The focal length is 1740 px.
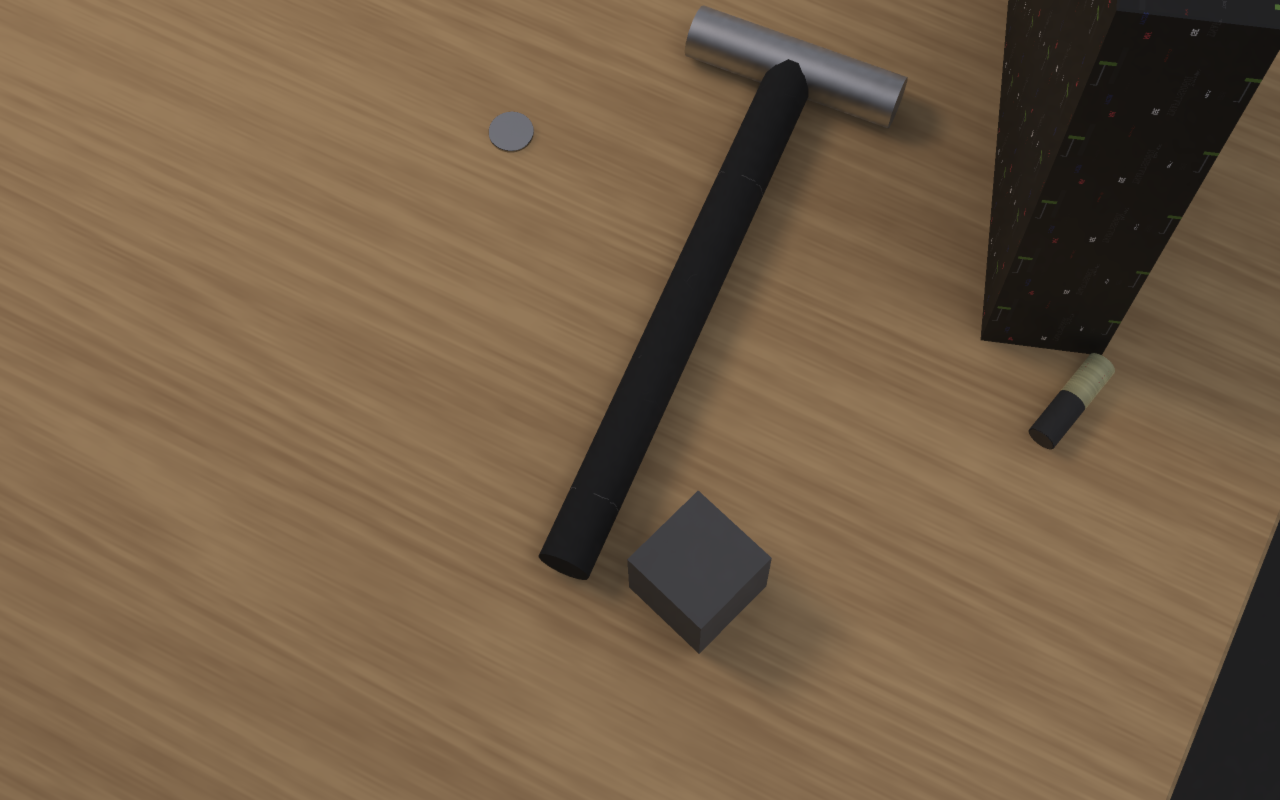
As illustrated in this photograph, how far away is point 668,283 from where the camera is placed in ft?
2.712

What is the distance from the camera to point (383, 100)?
0.890 metres

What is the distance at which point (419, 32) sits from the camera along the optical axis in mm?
905

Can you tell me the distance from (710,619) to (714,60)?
0.299m

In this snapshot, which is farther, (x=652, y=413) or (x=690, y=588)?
(x=652, y=413)

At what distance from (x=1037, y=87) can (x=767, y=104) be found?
152 mm

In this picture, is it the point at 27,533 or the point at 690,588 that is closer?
the point at 690,588

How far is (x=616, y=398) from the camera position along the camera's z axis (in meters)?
0.803

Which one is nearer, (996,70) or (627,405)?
(627,405)

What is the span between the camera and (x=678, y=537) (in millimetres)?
754

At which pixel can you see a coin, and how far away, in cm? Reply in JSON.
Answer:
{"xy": [511, 132], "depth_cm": 87.9}

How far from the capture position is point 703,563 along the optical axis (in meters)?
0.749

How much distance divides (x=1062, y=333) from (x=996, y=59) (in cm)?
16.5

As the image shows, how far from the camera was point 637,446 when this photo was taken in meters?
0.794

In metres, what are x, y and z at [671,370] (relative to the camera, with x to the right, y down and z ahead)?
(0.015, -0.014, 0.807)

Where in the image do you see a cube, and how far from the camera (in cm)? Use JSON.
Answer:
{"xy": [698, 571], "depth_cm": 74.8}

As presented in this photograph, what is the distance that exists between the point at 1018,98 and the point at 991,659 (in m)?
0.259

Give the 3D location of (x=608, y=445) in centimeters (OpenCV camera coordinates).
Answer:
(-1.4, 2.1, 79.0)

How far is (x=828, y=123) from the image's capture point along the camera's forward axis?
88.1cm
